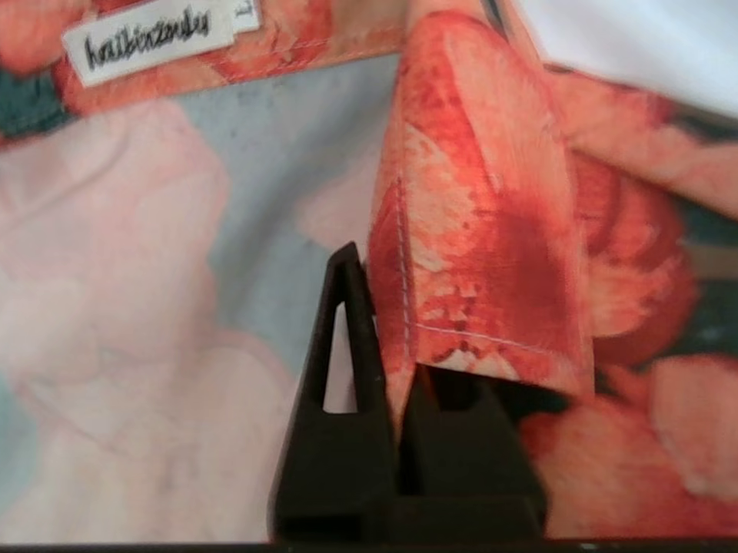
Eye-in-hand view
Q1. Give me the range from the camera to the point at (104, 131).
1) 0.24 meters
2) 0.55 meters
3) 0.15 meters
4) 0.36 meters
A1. 3

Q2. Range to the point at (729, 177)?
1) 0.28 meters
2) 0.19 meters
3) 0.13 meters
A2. 3

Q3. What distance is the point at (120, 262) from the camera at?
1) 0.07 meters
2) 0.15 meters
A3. 2

